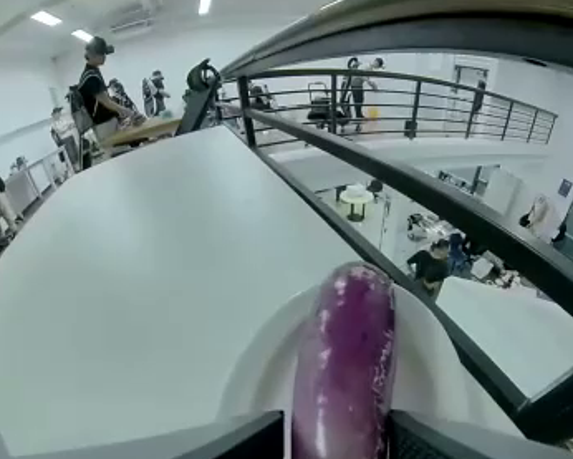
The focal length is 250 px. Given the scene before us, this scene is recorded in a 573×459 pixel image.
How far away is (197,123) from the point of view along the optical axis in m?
1.505

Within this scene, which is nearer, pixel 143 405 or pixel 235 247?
pixel 143 405

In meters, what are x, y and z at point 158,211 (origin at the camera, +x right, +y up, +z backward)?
(-0.215, 0.036, -0.421)

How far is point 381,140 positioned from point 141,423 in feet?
13.386

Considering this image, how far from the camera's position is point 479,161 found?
4.163 metres

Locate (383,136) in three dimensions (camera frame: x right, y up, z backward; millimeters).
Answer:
(1433, 1496, -3730)

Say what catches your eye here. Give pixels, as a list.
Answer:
- purple eggplant (343, 405)
- white plate (244, 357)

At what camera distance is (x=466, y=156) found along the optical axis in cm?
395.2

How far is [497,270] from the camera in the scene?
404.4 centimetres

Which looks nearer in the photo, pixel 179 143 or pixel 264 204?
pixel 264 204

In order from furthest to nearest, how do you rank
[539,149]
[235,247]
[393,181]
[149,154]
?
1. [539,149]
2. [149,154]
3. [393,181]
4. [235,247]

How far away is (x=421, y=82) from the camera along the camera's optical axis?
3109mm

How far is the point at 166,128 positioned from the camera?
1867 mm

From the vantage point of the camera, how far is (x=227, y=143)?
724mm

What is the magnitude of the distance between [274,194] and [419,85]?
3.855 m

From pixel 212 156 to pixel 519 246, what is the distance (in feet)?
2.108

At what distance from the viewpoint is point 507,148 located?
4165 millimetres

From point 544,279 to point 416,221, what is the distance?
5.196 metres
